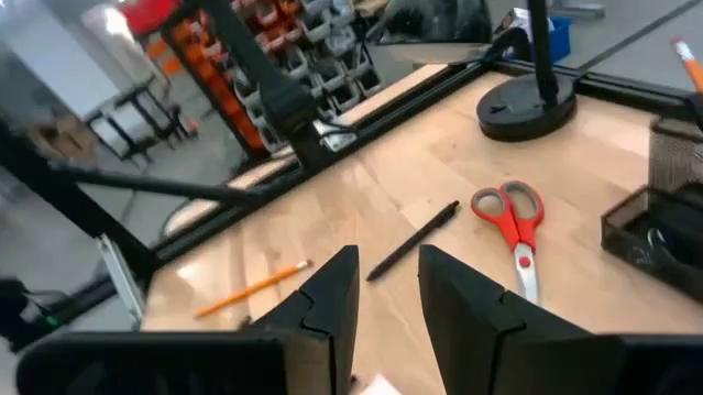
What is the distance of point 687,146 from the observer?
252 mm

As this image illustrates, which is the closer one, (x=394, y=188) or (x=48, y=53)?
(x=394, y=188)

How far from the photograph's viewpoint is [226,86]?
2260 mm

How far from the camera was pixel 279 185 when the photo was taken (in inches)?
25.09

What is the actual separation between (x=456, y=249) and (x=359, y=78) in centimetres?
202.6

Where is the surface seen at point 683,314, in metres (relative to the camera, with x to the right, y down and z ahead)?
(0.240, 0.084, 0.254)

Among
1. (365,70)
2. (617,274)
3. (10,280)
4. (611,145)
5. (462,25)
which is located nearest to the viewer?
(617,274)

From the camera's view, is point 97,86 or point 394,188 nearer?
point 394,188

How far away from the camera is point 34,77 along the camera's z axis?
4036 millimetres

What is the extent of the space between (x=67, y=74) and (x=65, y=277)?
8.746 feet

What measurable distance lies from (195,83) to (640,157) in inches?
97.61

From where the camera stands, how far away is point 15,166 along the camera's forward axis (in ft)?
1.610

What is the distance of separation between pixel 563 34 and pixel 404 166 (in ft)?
7.170

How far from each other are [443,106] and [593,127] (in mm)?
252

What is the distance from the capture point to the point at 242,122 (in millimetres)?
2433

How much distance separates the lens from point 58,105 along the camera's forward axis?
421.7cm

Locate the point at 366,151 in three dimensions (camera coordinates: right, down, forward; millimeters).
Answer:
(27, -82, 632)

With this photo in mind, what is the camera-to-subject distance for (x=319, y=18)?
2.010 m

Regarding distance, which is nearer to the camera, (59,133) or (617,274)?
(617,274)

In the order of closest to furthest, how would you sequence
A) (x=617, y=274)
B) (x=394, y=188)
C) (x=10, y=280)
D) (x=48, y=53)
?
1. (x=617, y=274)
2. (x=394, y=188)
3. (x=10, y=280)
4. (x=48, y=53)

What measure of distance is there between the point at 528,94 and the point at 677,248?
10.80 inches

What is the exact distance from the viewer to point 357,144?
645 mm

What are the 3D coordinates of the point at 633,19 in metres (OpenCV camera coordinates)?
(1.750, -1.108, 2.195)
